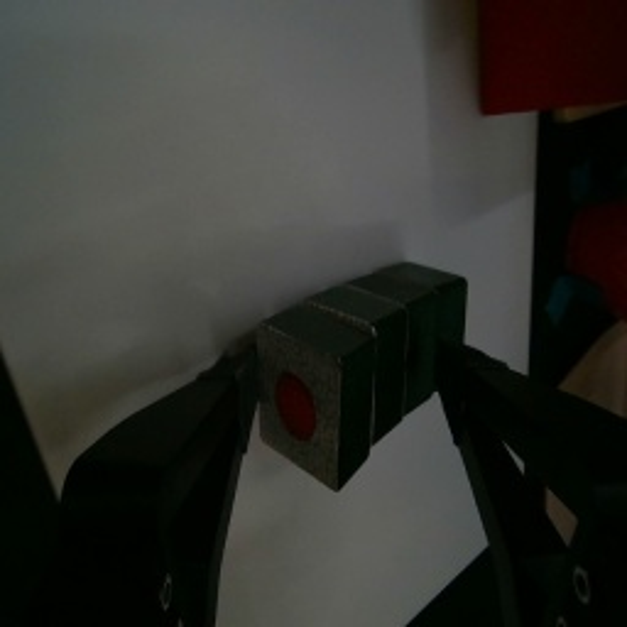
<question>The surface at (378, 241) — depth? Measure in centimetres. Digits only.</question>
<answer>19.5</answer>
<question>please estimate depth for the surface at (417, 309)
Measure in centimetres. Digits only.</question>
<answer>16.0</answer>
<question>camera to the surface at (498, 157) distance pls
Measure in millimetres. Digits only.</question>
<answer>229</answer>
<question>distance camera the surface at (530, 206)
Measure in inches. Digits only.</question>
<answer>10.0</answer>
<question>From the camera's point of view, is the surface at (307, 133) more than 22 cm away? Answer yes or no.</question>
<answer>no</answer>
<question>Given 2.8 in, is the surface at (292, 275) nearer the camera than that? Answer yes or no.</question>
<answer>no</answer>
